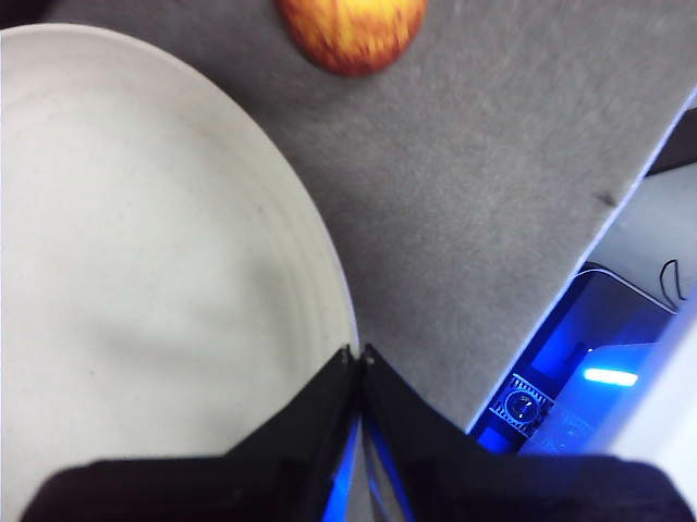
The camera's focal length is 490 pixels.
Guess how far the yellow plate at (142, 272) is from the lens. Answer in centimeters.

18.7 centimeters

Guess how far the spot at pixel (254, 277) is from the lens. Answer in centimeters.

17.9 centimeters

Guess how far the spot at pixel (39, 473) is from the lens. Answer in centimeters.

18.4 centimeters

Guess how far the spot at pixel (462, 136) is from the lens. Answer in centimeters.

25.1 centimeters

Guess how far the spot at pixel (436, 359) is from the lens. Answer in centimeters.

23.9 centimeters

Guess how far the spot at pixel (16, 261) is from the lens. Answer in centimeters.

18.4 centimeters

